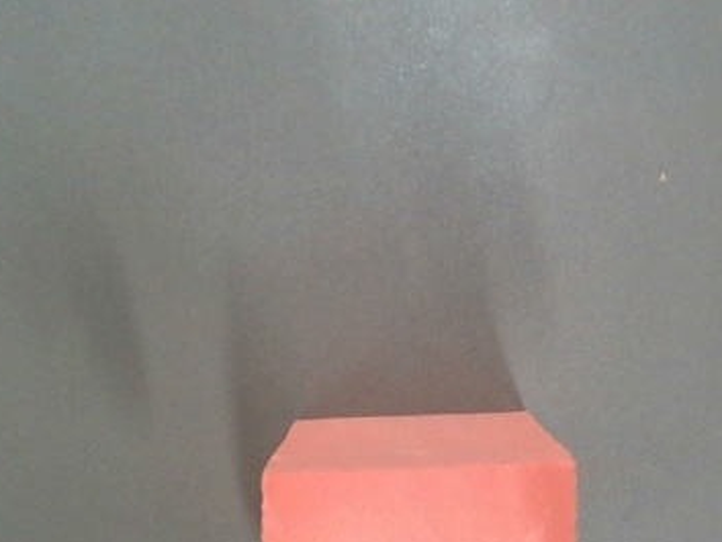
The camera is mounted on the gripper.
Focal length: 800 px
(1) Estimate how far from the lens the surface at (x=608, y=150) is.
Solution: About 20.5 cm.
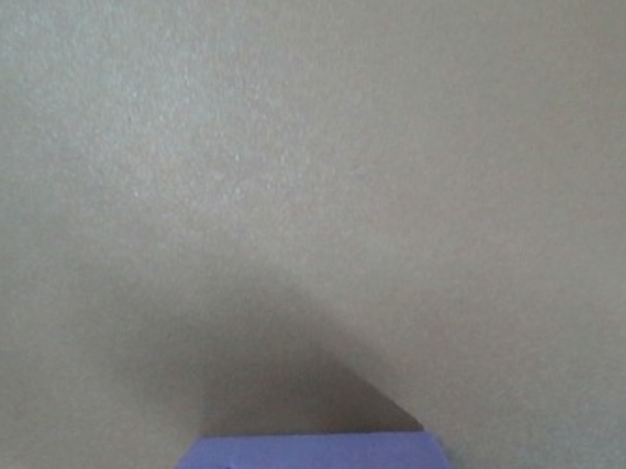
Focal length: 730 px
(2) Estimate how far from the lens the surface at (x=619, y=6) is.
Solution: About 18.3 cm.
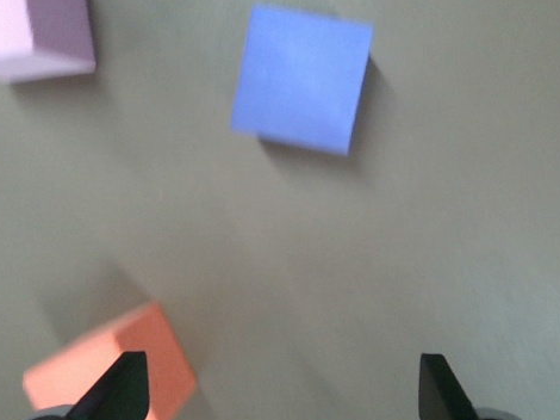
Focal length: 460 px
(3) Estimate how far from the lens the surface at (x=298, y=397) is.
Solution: About 30.9 cm.
